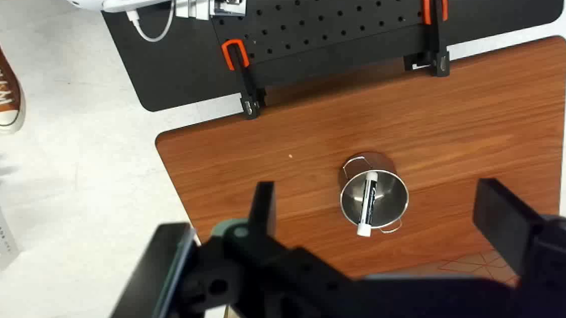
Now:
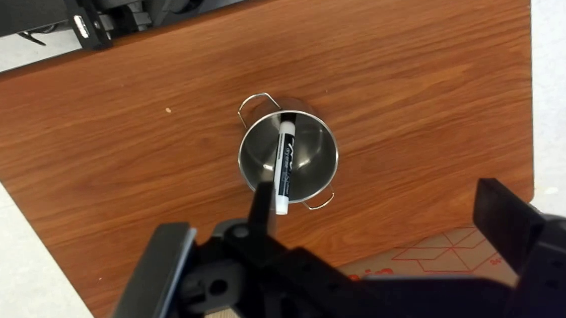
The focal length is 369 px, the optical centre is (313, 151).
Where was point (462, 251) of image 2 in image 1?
[493, 269]
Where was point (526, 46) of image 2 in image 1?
[560, 123]
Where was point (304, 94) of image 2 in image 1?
[385, 150]
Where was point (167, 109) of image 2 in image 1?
[290, 155]
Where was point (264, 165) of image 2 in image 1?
[351, 197]
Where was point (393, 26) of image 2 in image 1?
[455, 107]
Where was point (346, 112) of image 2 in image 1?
[414, 163]
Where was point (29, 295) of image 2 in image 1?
[125, 253]
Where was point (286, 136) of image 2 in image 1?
[372, 182]
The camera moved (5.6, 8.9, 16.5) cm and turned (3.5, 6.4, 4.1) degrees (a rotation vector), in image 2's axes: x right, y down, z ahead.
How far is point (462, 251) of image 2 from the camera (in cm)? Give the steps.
Same point in image 1: (493, 269)
Lens distortion: small
With the camera's turn undone = (493, 269) rotated by (-3.5, -6.4, -4.1) degrees = (456, 277)
Shift in y = 277 - 251 = 26 px
Pixels from centre = 277 - 151 = 126 px
Depth = (focal length * move down - pixels from centre * move ahead) / shift = (369 * 8.9 - 126 * 16.5) / 26 = (3284.1 - 2079) / 26 = 1205.1 / 26 = 46.3 cm
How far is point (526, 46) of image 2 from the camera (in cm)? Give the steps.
Same point in image 1: (560, 123)
Lens distortion: small
With the camera's turn undone = (560, 123) rotated by (-3.5, -6.4, -4.1) degrees = (502, 132)
Shift in y = 132 - 46 = 86 px
Pixels from centre = 132 - 151 = -19 px
Depth = (focal length * move down - pixels from centre * move ahead) / shift = (369 * 8.9 - (-19) * 16.5) / 86 = (3284.1 - (-313.5)) / 86 = 3597.6 / 86 = 41.8 cm
